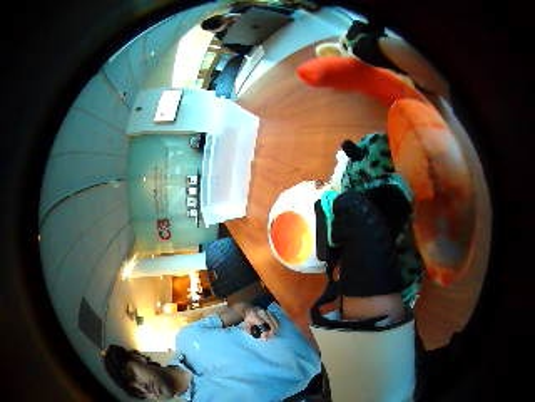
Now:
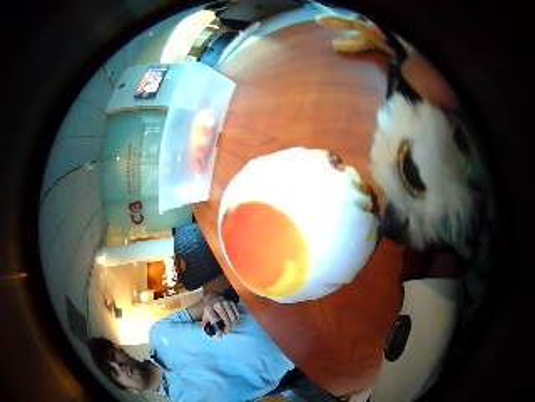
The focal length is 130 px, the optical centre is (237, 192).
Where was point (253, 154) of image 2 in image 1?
[282, 180]
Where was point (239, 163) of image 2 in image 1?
[272, 187]
